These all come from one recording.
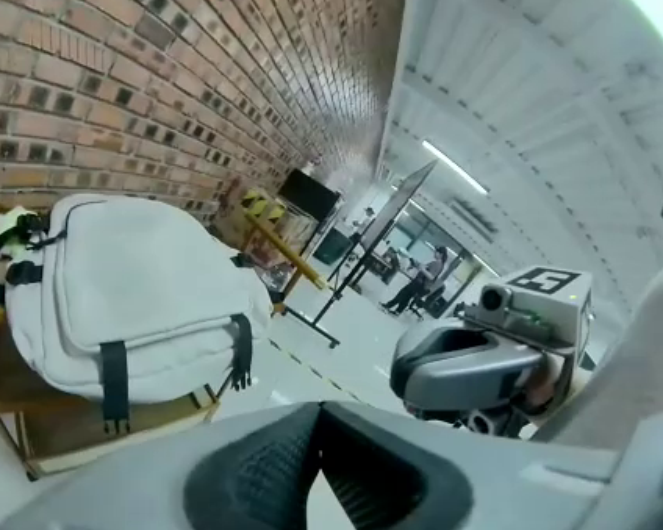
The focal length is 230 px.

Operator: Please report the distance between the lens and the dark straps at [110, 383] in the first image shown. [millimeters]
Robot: 159 mm.
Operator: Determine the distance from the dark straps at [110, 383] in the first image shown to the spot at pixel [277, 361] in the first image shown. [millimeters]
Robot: 1371 mm.
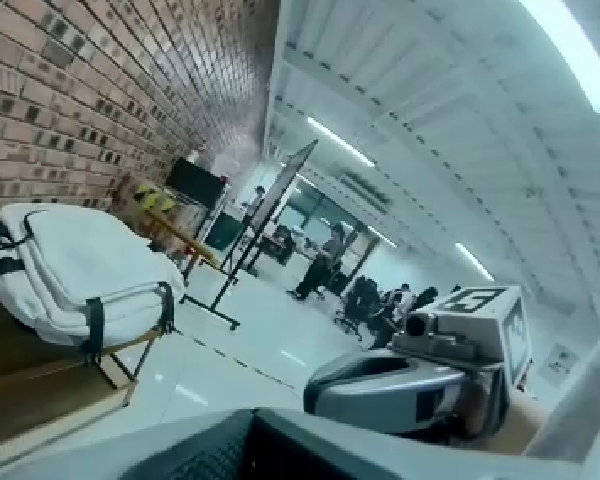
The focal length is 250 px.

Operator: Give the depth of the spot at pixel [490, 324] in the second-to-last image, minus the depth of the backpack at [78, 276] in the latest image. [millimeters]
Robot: -149 mm.
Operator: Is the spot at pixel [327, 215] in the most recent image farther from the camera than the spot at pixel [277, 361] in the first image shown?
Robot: Yep.
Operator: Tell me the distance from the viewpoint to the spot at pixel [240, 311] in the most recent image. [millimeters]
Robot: 2574 mm.
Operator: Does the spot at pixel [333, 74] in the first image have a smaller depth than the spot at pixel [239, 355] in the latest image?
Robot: Yep.
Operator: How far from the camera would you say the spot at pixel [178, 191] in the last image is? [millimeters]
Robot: 1779 mm.
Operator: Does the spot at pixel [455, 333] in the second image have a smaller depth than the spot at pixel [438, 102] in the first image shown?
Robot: Yep.
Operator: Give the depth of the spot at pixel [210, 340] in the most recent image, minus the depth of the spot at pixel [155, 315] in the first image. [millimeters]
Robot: 1521 mm.
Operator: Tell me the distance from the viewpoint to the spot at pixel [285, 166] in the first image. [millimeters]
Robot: 1581 mm.
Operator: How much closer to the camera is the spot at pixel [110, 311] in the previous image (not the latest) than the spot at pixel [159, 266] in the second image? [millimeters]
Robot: 321 mm.
